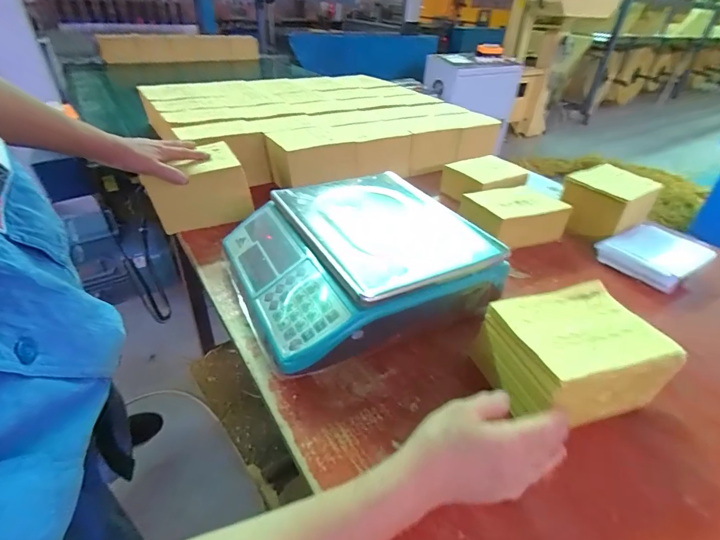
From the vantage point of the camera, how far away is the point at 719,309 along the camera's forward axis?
1.965ft

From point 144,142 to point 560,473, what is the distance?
0.701 metres

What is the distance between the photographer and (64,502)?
0.241m

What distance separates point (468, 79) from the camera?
7.696ft

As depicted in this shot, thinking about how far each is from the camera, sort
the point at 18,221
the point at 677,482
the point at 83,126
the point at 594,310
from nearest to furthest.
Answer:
the point at 18,221 → the point at 677,482 → the point at 594,310 → the point at 83,126

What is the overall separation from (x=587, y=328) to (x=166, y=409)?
1.299m

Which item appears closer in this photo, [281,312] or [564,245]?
[281,312]

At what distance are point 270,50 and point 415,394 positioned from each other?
8.403ft

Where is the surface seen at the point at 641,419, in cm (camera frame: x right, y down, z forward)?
(30.7, 16.3, 40.8)

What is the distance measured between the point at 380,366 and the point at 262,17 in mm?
2460

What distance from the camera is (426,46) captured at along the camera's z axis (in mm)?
2299

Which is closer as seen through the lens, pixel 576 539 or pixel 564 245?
pixel 576 539

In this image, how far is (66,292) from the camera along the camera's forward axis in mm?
264

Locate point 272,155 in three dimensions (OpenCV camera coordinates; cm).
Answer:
(-18.0, -23.6, 76.9)

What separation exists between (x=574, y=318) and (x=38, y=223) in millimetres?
497

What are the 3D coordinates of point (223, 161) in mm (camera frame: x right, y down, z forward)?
(-241, -191, 659)

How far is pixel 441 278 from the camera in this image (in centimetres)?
45.1

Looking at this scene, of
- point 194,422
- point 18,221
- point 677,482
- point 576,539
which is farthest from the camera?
point 194,422

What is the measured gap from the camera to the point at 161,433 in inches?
46.26

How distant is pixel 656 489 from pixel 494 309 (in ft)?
0.712

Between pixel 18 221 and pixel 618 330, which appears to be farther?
pixel 618 330

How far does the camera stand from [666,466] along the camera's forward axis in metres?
0.370

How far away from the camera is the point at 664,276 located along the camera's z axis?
60.1cm
